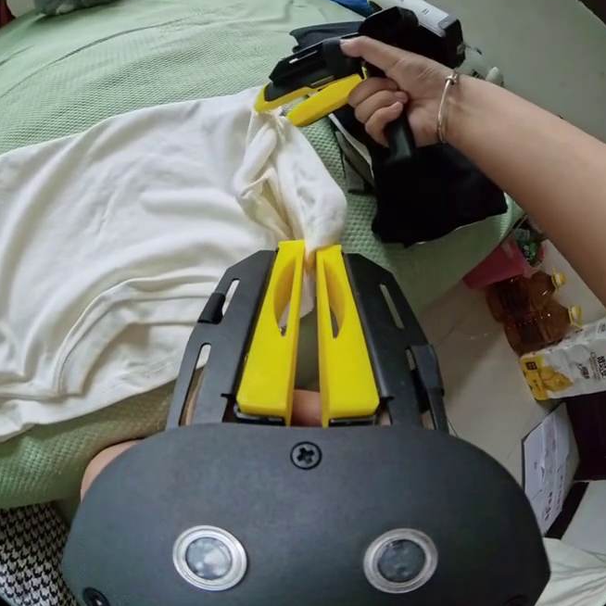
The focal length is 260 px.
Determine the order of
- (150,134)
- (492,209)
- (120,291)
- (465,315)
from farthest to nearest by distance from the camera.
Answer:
1. (465,315)
2. (492,209)
3. (150,134)
4. (120,291)

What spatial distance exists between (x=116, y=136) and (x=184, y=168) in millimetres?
137

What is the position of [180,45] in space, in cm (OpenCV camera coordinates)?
(-29.2, -56.0, 35.7)

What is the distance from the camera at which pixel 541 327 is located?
1035mm

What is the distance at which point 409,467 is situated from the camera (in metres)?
0.050

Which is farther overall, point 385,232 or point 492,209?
point 492,209

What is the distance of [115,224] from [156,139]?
147 millimetres

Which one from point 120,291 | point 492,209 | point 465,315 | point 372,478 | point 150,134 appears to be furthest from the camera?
point 465,315

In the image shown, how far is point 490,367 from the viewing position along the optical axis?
44.90 inches

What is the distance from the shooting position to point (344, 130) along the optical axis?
1.111 feet

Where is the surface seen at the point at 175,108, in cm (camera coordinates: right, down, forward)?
(-21.4, -30.5, 31.6)

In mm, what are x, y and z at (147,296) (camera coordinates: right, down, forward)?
(-163, -2, 247)

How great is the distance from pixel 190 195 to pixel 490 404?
150.9 cm

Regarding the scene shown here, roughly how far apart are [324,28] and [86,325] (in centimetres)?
63.1

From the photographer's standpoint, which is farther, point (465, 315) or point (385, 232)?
point (465, 315)

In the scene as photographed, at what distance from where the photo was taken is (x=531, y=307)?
1.045 metres

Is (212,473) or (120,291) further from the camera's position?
(120,291)

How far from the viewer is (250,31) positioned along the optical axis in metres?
0.436

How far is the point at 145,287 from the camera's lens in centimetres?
24.6

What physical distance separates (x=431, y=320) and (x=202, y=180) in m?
1.089

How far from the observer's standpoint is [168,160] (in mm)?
292

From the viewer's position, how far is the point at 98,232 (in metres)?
0.250

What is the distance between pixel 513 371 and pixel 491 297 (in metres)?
0.463
